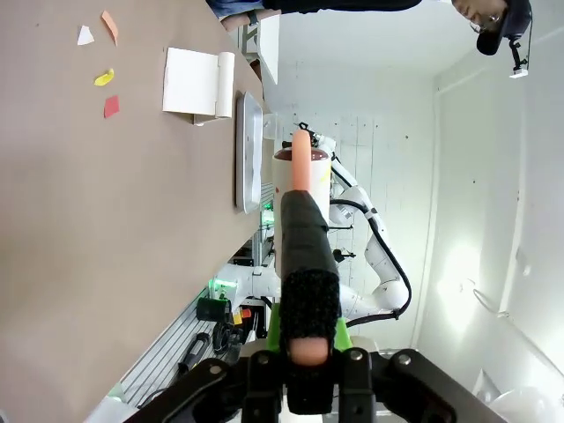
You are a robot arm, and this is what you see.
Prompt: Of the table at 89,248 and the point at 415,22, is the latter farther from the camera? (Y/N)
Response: Y.

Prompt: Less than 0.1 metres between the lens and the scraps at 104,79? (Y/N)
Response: N.

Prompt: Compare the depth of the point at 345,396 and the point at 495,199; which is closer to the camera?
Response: The point at 345,396.

